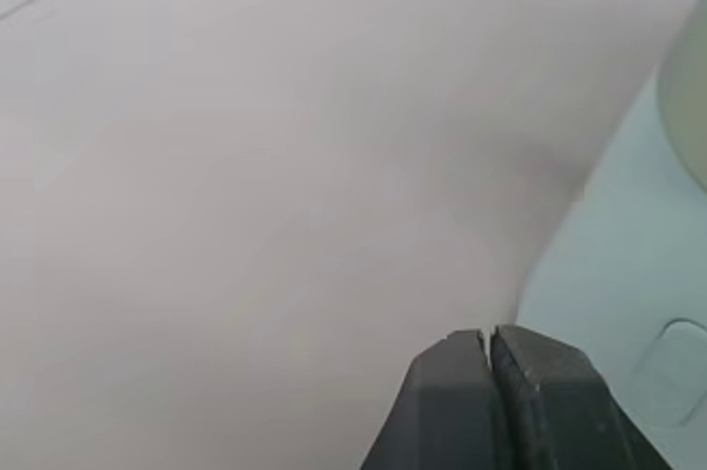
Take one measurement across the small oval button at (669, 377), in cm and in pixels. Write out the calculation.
Real span ≈ 1.1 cm
Endpoints: (643, 358), (703, 401)
Span in pixels = √((703 - 643)² + (401 - 358)²) = 74 px
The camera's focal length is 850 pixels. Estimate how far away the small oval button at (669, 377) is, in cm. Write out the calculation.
Depth = focal length × real span / span in pixels = 850 × 1.1 / 74 = 12.6 cm
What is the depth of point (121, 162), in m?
0.19
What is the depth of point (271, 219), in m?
0.18
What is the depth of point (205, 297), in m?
0.17
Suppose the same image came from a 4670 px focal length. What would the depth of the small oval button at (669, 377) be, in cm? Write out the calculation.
Depth = focal length × real span / span in pixels = 4670 × 1.1 / 74 = 69.4 cm
